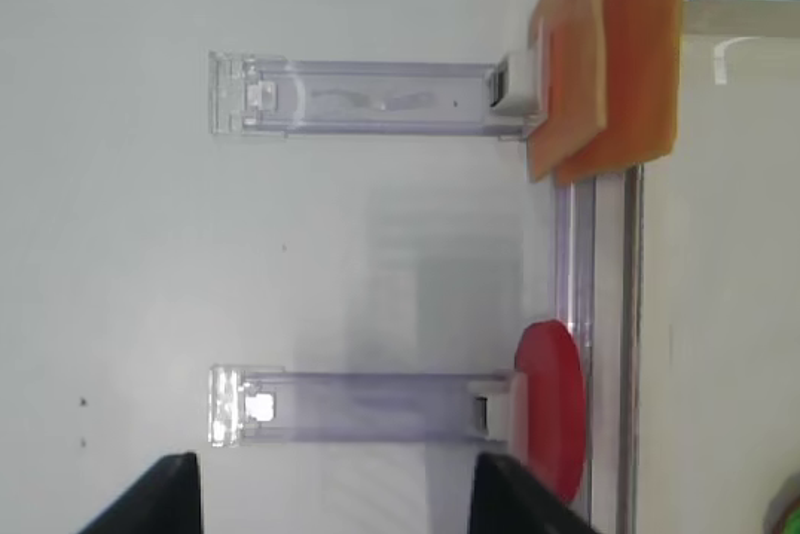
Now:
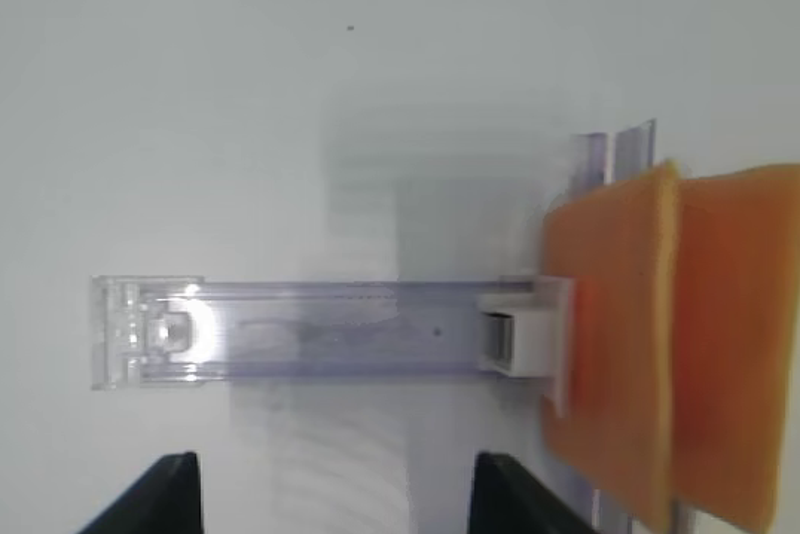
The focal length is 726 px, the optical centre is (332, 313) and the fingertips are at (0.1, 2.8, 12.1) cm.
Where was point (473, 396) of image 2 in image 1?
[481, 155]
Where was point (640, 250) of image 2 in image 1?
out of view
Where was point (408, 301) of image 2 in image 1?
[434, 80]
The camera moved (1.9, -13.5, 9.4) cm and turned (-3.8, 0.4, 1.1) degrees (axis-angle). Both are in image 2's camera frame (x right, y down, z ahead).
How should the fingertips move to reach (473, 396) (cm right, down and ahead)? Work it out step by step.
Same point in image 1: (481, 155)
Lens distortion: small
With the camera's turn undone = (481, 155) rotated by (3.8, -0.4, -1.1) degrees = (475, 101)
Parallax in y = 101 - 396 = -295 px
Pixels from centre = 101 - 313 = -212 px
Depth = (focal length × move down - pixels from centre × move ahead) / parallax = (726 × (-13.5) - (-212) × 9.4) / (-295) = (-9801 - (-1992.8)) / (-295) = -7808.2 / (-295) = 26.5 cm
Right of the camera = (x - centre x) × depth / focal length = (473 - 332) × 26.5 / 726 = 5.1 cm
Down from the camera = (y - centre y) × depth / focal length = (396 - 313) × 26.5 / 726 = 3.0 cm
Offset = (right, down, depth) - fingertips = (5.1, 3.0, 26.5) - (0.1, 2.8, 12.1) = (5.0, 0.2, 14.4) cm
Between the fingers? no
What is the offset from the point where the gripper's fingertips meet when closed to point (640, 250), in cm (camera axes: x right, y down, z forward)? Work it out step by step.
Same point in image 1: out of view, so can't triangulate
Estimated depth ≈ 17.1 cm
Right of the camera = (x - centre x) × depth / focal length = (640 - 332) × 17.1 / 726 = 7.3 cm
Down from the camera = (y - centre y) × depth / focal length = (250 - 313) × 17.1 / 726 = -1.5 cm
Offset = (right, down, depth) - fingertips = (7.3, -1.5, 17.1) - (0.1, 2.8, 12.1) = (7.2, -4.3, 5.0) cm
Between the fingers? no
